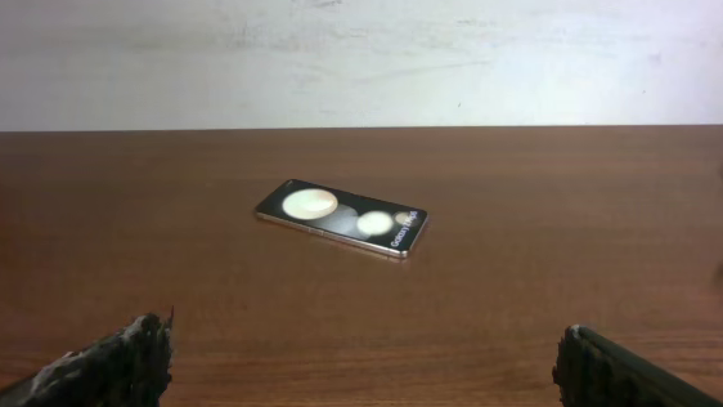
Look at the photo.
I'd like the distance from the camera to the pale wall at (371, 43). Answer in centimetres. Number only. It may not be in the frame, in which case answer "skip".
56.3
